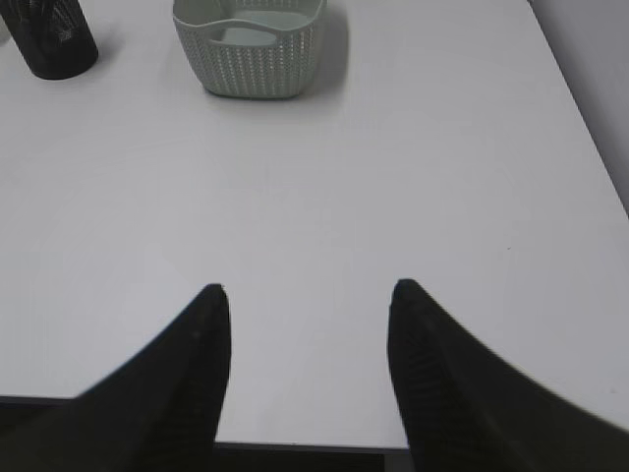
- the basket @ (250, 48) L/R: Left.
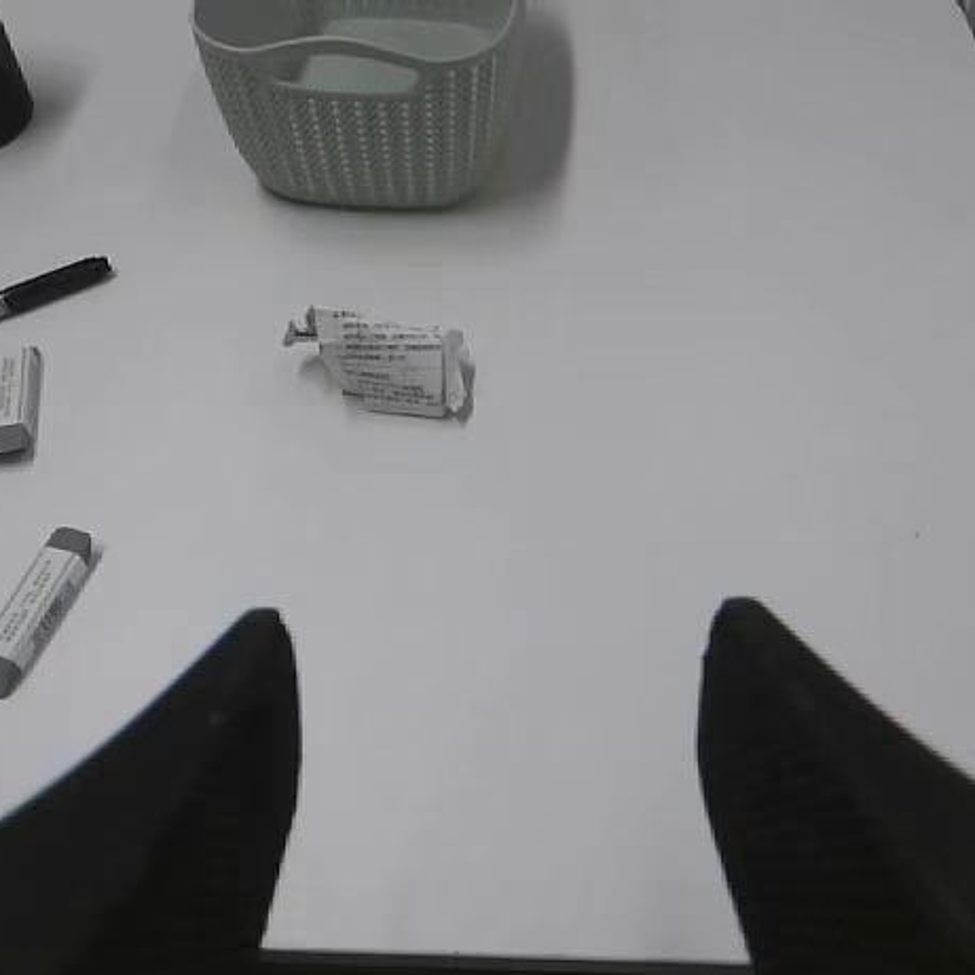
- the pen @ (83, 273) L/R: Left.
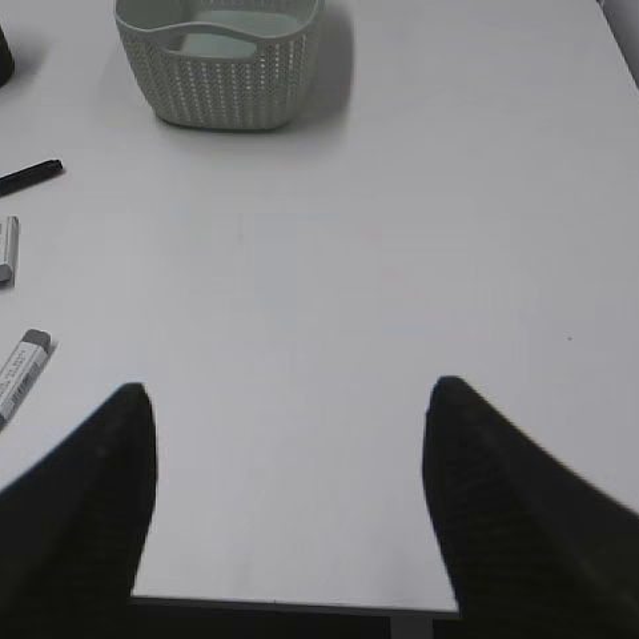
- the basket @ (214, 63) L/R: Left.
